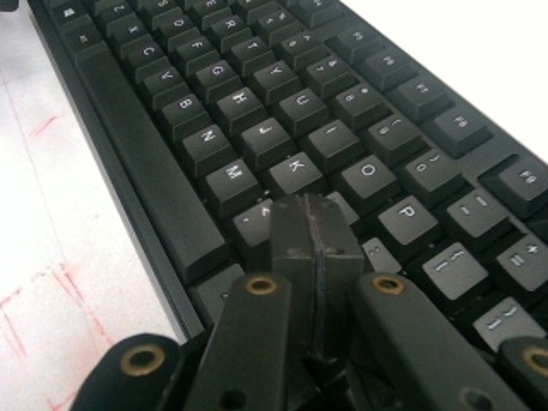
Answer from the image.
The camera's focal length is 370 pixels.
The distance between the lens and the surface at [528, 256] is 4.2 inches.
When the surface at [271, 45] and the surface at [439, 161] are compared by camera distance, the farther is the surface at [271, 45].
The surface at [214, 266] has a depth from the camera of 4.4 inches.
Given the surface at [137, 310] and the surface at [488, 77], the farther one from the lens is the surface at [488, 77].
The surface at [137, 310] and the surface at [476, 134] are 5.1 inches apart.
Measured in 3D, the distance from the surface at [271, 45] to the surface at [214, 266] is 4.0 inches.
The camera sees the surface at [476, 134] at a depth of 5.1 inches.
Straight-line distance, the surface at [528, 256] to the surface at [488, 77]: 4.1 inches.
